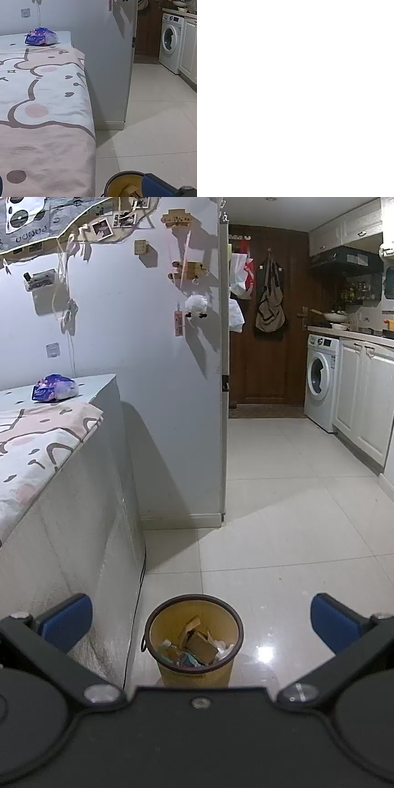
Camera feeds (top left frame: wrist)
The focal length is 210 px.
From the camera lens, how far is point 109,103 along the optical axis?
153.3cm

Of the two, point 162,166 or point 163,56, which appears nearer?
point 162,166

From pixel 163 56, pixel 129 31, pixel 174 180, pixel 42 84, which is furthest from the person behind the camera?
pixel 163 56

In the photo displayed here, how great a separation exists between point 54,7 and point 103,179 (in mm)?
1066

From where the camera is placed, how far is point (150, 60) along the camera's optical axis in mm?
3392

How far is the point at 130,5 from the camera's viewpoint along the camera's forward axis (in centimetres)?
123.3

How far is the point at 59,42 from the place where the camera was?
0.92 meters

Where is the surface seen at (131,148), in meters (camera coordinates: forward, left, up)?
(1.435, -0.234, -0.344)

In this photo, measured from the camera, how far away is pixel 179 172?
124.9 centimetres

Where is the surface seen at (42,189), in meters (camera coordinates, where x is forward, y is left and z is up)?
(0.213, 0.062, -0.101)

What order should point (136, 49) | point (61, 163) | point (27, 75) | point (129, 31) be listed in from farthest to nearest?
point (136, 49) → point (129, 31) → point (27, 75) → point (61, 163)

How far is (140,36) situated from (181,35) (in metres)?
0.92

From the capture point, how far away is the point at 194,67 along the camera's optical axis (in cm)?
241.6

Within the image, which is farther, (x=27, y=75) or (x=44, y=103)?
(x=27, y=75)

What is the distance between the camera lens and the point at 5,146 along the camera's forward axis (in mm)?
278

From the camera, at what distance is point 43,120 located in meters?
0.34

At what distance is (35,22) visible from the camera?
120.8 centimetres

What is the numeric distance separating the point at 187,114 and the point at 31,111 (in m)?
1.83

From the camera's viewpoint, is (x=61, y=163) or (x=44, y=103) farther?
(x=44, y=103)

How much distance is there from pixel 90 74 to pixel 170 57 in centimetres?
197.6

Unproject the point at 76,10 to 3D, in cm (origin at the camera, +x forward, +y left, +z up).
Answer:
(121.3, 12.0, 54.1)

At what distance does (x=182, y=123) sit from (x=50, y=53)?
1448mm

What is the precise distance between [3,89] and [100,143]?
1103 mm
